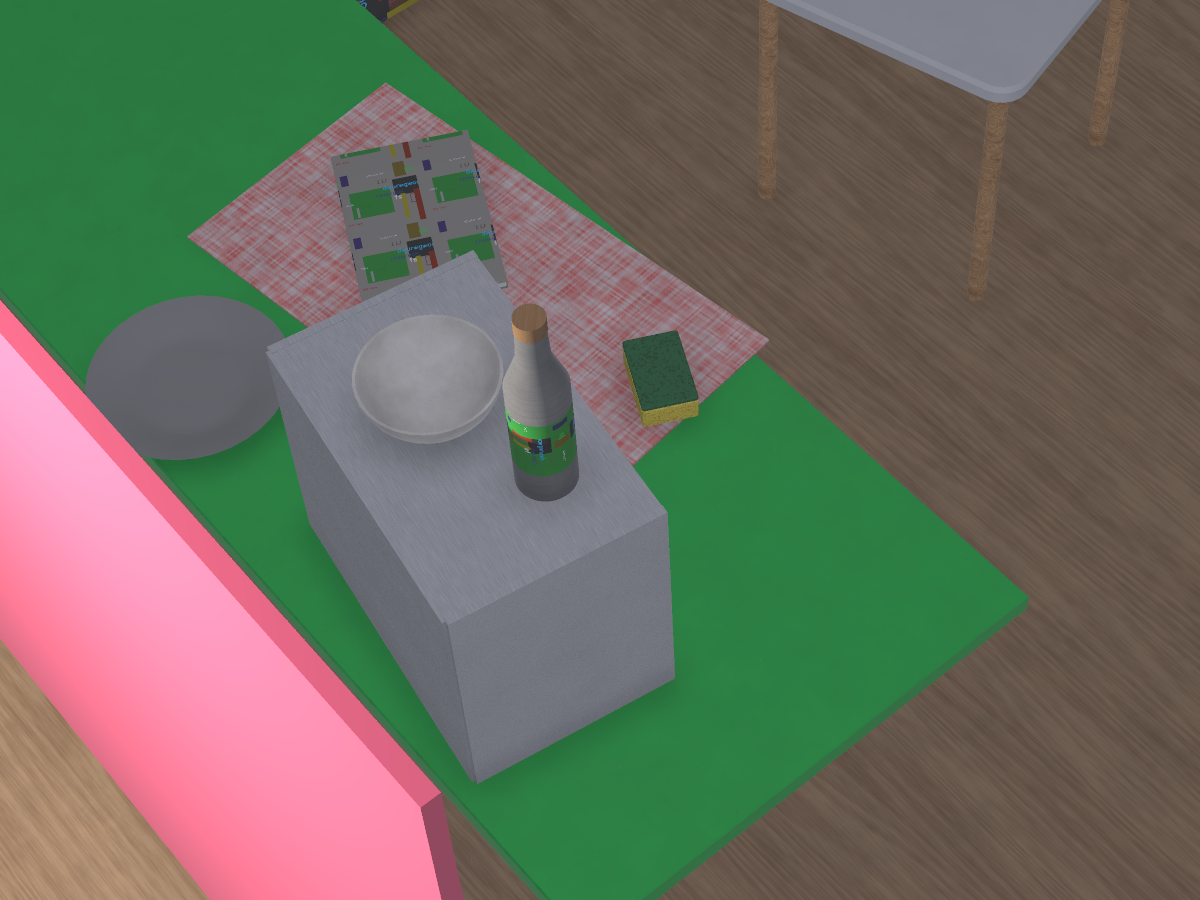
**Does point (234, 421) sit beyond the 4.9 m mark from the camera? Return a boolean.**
false

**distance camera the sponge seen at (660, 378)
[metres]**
2.65

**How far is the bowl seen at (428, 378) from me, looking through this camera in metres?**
2.33

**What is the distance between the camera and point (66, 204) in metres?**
2.89

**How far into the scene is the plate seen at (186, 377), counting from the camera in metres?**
2.73

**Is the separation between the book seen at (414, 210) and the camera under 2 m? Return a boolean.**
false

